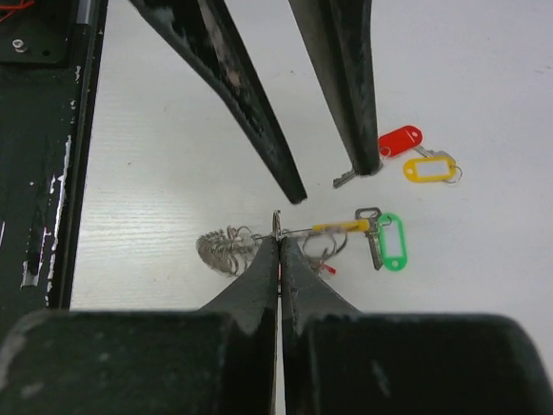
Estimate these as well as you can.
As for point (496, 57) and point (120, 167), the farther away is point (496, 57).
As for point (246, 314) and point (137, 16), the farther away is point (137, 16).
As for point (390, 179) and point (257, 135), the farther away is point (390, 179).
From the viewpoint of this photo, point (480, 115) is 14.1 inches away.
